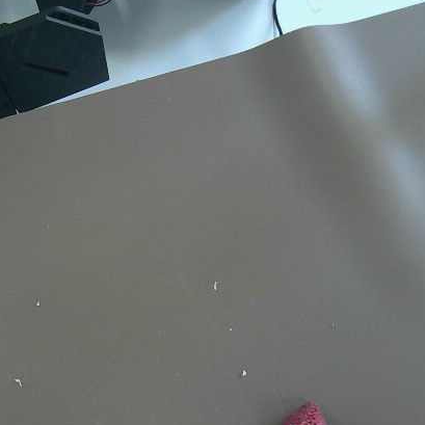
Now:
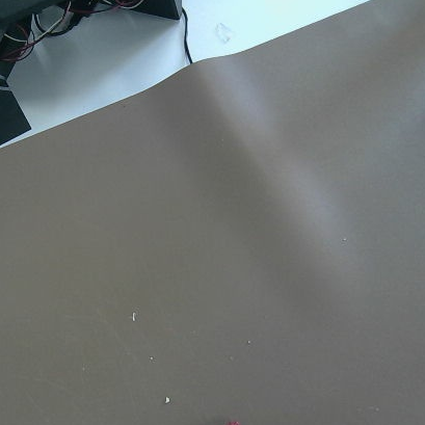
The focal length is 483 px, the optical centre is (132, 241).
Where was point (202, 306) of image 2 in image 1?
[286, 282]
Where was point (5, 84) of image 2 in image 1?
[97, 28]
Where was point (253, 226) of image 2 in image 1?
[346, 206]
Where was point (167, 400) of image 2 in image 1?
[244, 373]
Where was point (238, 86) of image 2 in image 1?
[343, 59]
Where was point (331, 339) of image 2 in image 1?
[418, 331]
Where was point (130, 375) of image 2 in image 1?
[207, 344]
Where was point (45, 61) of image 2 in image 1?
[124, 10]
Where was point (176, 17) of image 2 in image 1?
out of view
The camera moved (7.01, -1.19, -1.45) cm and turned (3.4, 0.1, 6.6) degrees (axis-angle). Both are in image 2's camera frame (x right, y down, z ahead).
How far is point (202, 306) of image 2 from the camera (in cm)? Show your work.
Match in image 1: (286, 282)
Lens distortion: small
Without the rotation = (286, 282) rotated by (-3.4, -0.1, -6.6) degrees = (291, 293)
Parallax in x = 291 − 202 = 89 px
Pixels from centre = 291 − 132 = 159 px
Depth = (focal length × move right − pixels from centre × move ahead) / parallax = (483 × 7.01 − 159 × (-1.45)) / 89 = (3385.83 − (-230.55)) / 89 = 3616.38 / 89 = 40.6 cm
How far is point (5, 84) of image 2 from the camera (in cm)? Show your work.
Match in image 1: (97, 28)
Lens distortion: small
Without the rotation = (97, 28) rotated by (-3.4, -0.1, -6.6) degrees = (75, 67)
Parallax in x = 75 − 5 = 70 px
Pixels from centre = 75 − 132 = -57 px
Depth = (focal length × move right − pixels from centre × move ahead) / parallax = (483 × 7.01 − (-57) × (-1.45)) / 70 = (3385.83 − 82.65) / 70 = 3303.18 / 70 = 47.2 cm
